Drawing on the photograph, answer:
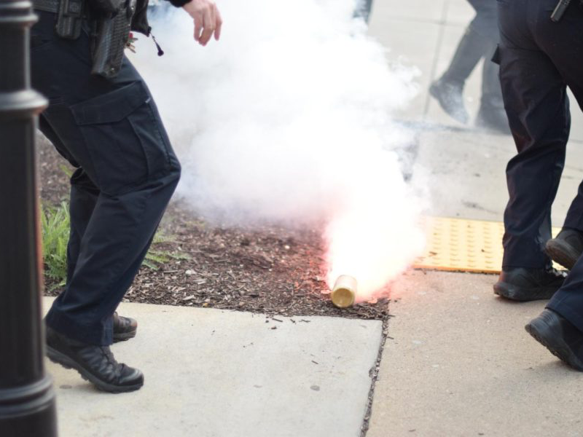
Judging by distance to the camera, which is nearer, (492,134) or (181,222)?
(181,222)

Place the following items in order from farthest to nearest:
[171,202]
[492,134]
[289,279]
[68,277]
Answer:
[492,134] > [171,202] > [289,279] > [68,277]

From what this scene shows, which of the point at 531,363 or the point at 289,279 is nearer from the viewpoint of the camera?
the point at 531,363

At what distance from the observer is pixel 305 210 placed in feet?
14.6

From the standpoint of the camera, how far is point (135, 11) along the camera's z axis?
8.56 ft

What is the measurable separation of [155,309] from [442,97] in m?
3.62

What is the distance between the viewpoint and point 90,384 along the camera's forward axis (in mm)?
2798

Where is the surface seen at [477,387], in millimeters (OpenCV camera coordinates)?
(604, 550, 2878)

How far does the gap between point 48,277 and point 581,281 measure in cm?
206

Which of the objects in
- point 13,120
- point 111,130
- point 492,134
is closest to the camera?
point 13,120

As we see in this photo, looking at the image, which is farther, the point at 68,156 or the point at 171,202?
the point at 171,202

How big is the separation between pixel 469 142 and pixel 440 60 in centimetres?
218

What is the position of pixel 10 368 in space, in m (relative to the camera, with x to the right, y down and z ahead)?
(-0.59, 0.31, 1.84)

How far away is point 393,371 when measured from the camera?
2.96 m

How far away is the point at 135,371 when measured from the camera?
2777 mm

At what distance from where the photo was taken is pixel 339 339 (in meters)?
3.15

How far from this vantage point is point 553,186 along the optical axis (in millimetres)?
3571

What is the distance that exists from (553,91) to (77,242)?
1.87m

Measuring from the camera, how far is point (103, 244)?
8.49ft

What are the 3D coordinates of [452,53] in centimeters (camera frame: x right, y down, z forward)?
(149, -153, 819)

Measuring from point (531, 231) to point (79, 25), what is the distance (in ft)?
6.59

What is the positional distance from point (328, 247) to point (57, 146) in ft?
5.15

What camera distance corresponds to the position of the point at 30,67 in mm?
2456
